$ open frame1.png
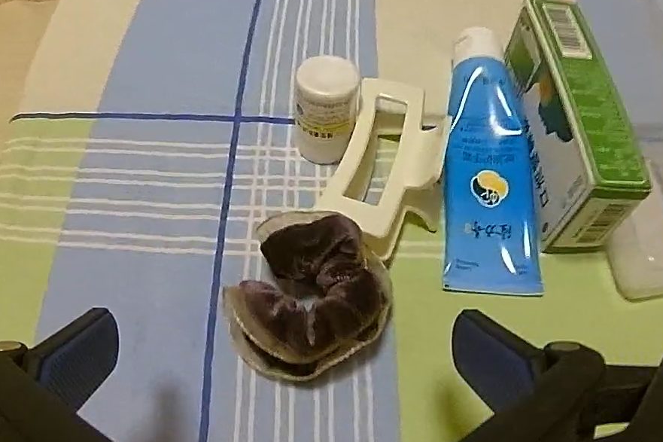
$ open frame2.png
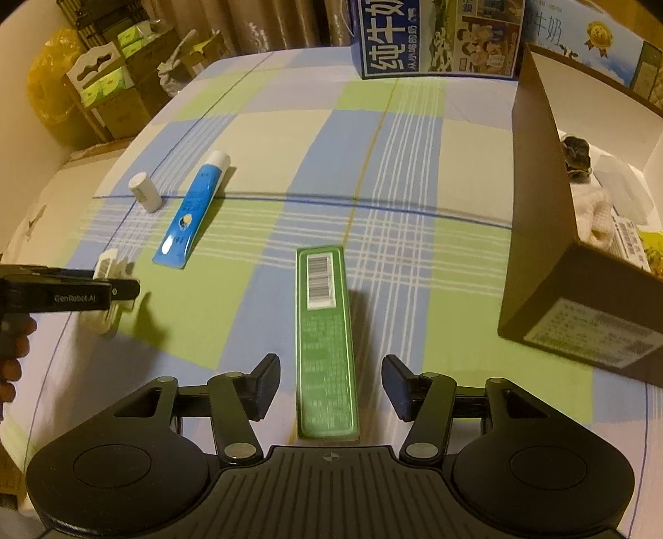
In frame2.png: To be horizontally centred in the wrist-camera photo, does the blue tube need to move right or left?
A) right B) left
A
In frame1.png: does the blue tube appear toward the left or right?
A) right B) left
A
